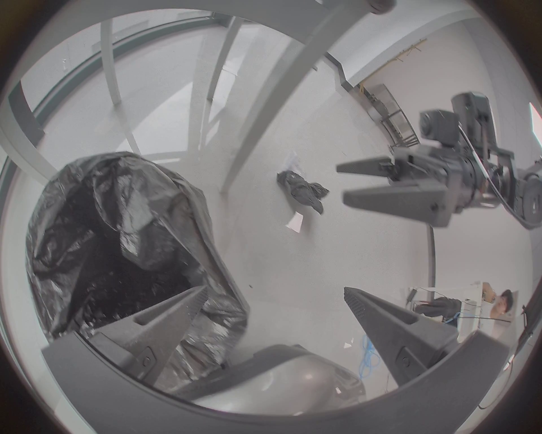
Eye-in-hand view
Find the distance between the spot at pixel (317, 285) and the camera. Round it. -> 47 cm
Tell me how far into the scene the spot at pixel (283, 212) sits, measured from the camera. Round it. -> 46 cm
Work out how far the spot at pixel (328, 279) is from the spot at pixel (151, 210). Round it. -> 56 cm
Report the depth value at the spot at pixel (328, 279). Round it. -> 50 cm
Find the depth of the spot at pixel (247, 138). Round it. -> 19 cm
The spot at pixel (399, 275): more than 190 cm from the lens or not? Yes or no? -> no
